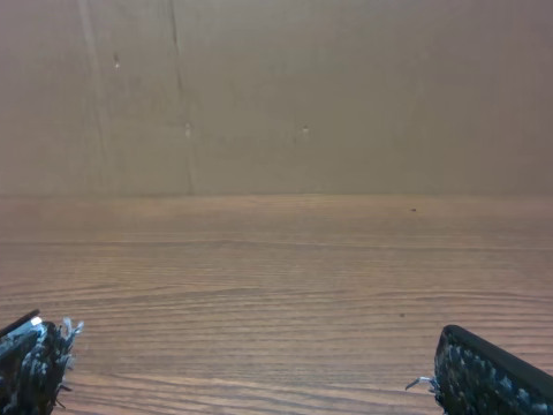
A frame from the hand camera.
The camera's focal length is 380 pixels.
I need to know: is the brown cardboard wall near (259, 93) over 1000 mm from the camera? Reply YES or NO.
NO
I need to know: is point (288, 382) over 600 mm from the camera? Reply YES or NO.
NO
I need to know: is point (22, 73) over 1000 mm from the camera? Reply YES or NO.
NO
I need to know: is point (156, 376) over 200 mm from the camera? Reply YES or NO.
YES
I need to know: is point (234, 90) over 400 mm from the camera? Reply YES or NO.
YES
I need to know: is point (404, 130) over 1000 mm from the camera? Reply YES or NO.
NO
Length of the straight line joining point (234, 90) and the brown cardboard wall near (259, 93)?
40 mm
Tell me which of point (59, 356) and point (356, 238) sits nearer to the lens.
point (59, 356)
